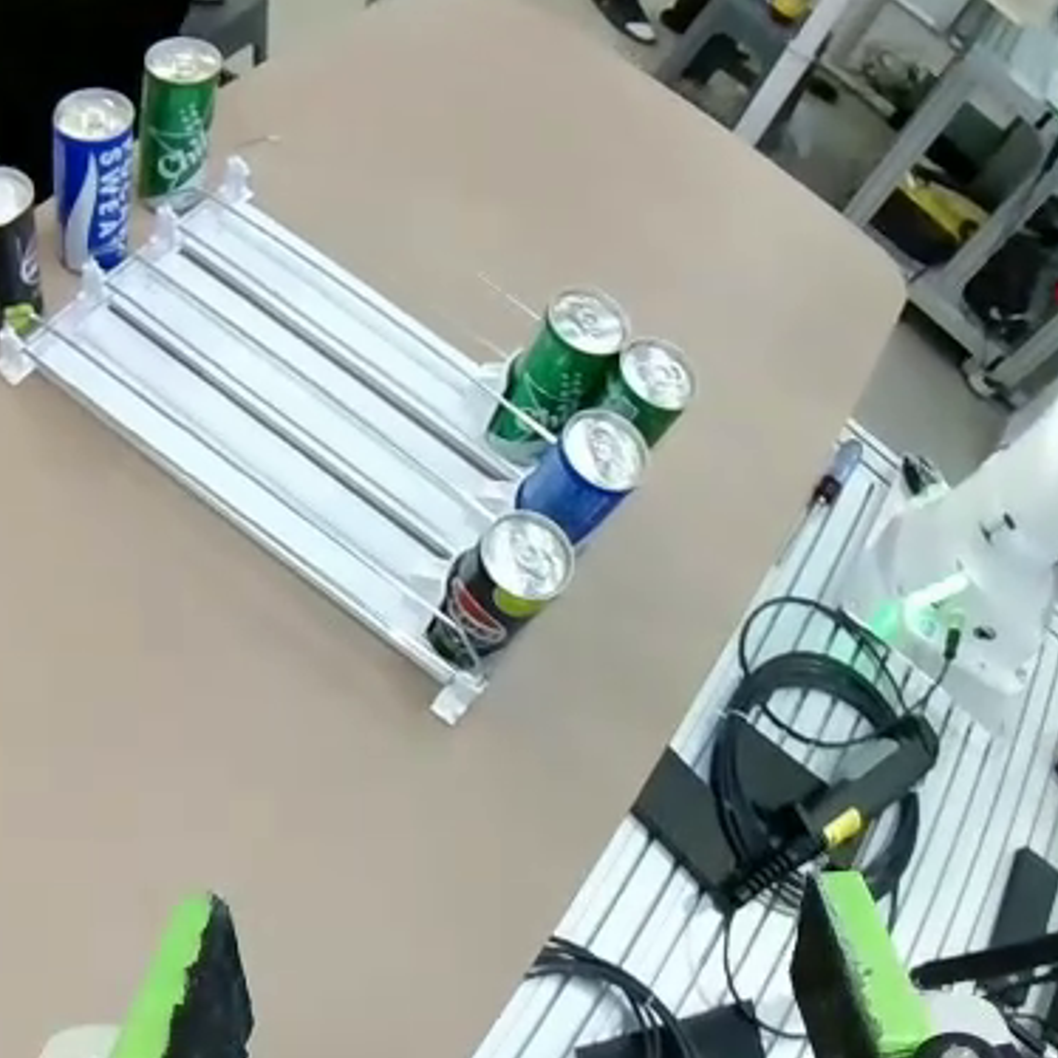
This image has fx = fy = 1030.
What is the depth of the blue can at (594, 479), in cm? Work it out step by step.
Physical size ≈ 4.8 cm
Opposite edges: (552, 447), (622, 501)
Size in pixels = √((622 - 552)² + (501 - 447)²) = 88 px
Depth = focal length × physical size / size in pixels = 1030 × 4.8 / 88 = 56.2 cm
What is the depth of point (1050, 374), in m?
2.190
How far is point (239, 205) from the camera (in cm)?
71.8
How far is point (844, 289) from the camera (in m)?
0.897
